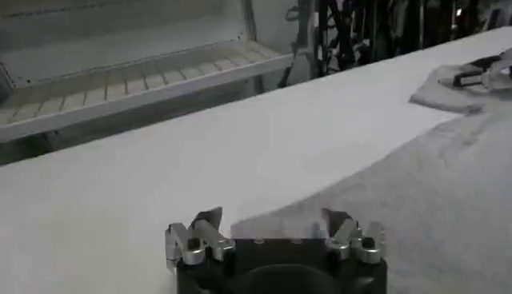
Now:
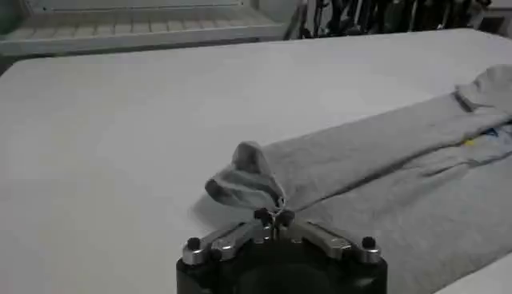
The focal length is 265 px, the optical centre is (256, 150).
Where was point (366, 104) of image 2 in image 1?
[487, 169]
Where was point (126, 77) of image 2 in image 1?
[128, 176]
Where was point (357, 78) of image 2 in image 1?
[439, 123]
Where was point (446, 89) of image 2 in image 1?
out of view
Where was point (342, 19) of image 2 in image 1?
[351, 37]
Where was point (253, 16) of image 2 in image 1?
[254, 50]
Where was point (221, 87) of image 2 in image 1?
[265, 174]
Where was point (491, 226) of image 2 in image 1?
out of view
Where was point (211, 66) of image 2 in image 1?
[238, 137]
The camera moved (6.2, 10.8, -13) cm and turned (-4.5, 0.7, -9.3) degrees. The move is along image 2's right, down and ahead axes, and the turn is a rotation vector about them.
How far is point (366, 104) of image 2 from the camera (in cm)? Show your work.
In image 1: (487, 169)
Lens distortion: small
With the camera's turn undone = (487, 169) rotated by (4.5, -0.7, 9.3) degrees = (475, 184)
Shift in x = 475 - 366 = 109 px
Pixels from centre = 475 - 256 = 219 px
Depth = (focal length * move right - pixels from centre * move ahead) / shift = (265 * 6.2 - 219 * (-13)) / 109 = (1643 - (-2847)) / 109 = 4490 / 109 = 41.2 cm
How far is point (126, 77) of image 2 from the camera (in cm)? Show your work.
In image 1: (128, 176)
Lens distortion: small
With the camera's turn undone = (128, 176) rotated by (4.5, -0.7, 9.3) degrees = (123, 134)
Shift in y = 134 - 77 = 57 px
Pixels from centre = 134 - 150 = -16 px
Depth = (focal length * move down - pixels from centre * move ahead) / shift = (265 * 10.8 - (-16) * (-13)) / 57 = (2862 - 208) / 57 = 2654 / 57 = 46.6 cm
